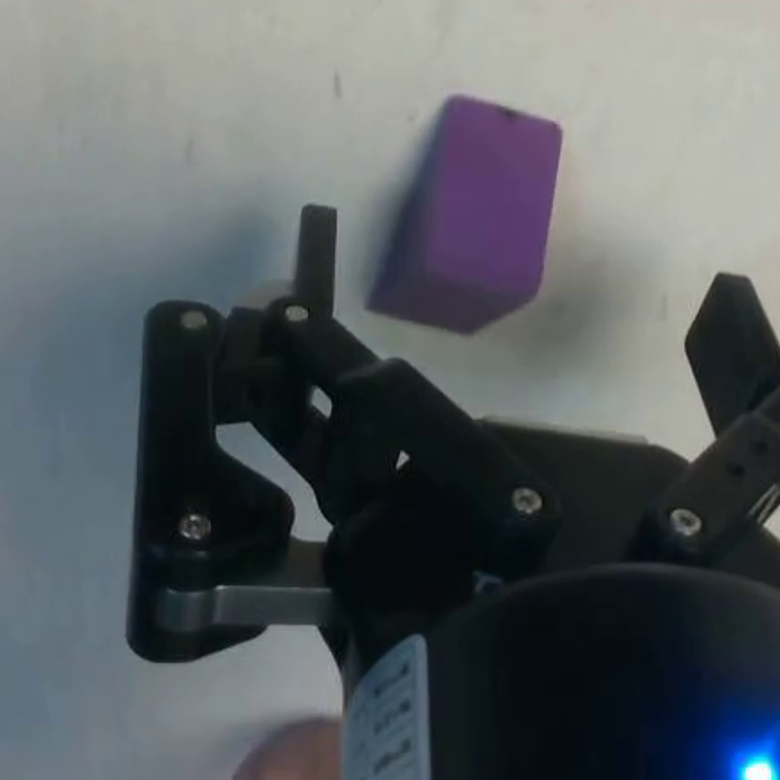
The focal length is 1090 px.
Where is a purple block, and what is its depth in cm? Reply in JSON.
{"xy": [467, 254], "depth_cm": 24.2}
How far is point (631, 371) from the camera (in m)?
0.303
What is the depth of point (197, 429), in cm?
15.8
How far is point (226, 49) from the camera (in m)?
0.239
